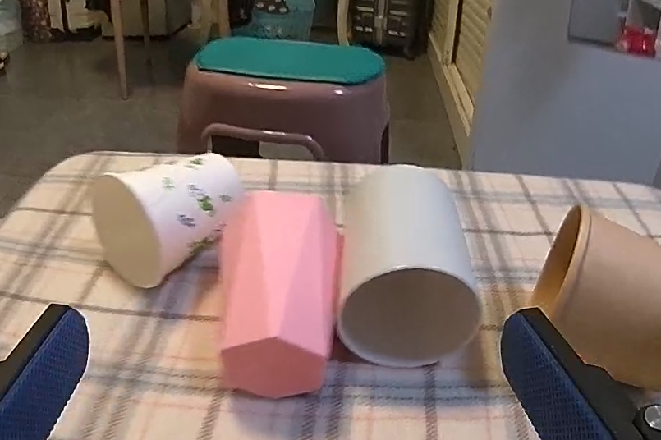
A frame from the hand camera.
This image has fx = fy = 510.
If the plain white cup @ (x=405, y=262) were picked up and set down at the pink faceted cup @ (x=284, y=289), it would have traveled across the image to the left.
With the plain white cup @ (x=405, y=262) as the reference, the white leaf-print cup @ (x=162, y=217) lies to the left in the picture.
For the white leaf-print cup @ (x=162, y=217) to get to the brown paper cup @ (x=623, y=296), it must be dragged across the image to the right.
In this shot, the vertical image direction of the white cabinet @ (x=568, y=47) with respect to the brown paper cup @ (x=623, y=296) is up.
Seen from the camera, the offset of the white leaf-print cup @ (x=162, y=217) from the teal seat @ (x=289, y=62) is 6.6 centimetres left, 19.5 centimetres down and 52.9 centimetres back.
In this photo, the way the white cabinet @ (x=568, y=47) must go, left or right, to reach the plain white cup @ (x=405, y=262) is left.
